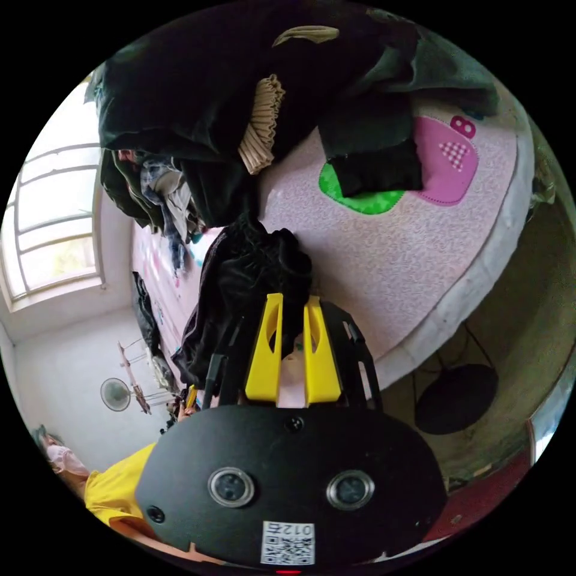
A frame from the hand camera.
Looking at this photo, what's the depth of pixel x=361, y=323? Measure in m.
0.25
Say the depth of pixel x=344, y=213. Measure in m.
0.24
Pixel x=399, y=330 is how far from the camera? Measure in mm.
216
